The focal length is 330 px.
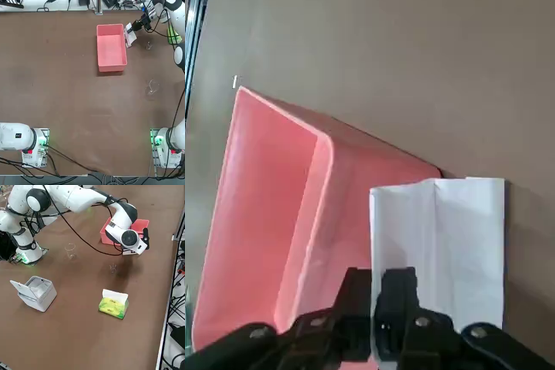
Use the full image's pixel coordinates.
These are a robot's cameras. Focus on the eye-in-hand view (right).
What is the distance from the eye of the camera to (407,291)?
5.15 inches

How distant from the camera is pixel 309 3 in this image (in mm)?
506

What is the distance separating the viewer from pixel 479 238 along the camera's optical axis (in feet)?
0.678

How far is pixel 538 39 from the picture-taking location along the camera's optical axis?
0.198 metres

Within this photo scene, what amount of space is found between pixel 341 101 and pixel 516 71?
8.98 inches

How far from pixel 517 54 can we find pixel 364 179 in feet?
0.430

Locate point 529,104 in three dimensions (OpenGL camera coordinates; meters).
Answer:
(0.102, 0.052, -0.200)

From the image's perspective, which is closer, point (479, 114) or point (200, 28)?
point (479, 114)

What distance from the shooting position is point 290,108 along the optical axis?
28.5 cm

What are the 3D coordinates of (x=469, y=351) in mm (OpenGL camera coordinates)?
(28, -47, -91)

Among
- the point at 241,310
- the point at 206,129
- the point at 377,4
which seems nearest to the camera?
the point at 377,4

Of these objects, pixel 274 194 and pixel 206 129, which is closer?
pixel 274 194

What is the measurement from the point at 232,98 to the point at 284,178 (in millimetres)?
511

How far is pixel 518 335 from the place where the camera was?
19.3 cm

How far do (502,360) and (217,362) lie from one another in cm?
7.4

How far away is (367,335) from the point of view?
11.6 centimetres

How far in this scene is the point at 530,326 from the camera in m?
0.188

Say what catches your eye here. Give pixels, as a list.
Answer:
- tissue (456, 242)
